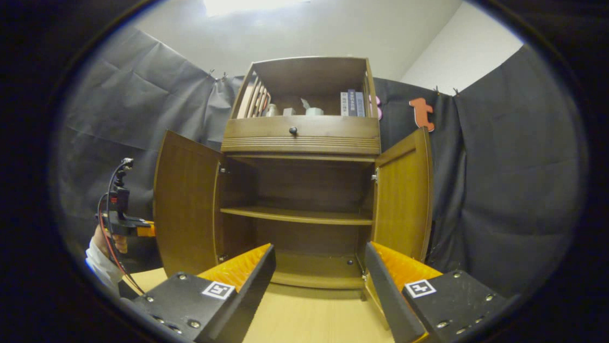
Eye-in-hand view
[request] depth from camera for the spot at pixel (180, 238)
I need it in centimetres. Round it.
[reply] The camera is 37 centimetres from the spot at pixel (180, 238).
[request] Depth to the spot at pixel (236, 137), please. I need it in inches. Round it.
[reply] It's roughly 23 inches from the lens.
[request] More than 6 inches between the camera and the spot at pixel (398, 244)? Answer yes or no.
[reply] Yes
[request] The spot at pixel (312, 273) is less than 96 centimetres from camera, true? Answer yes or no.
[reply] Yes
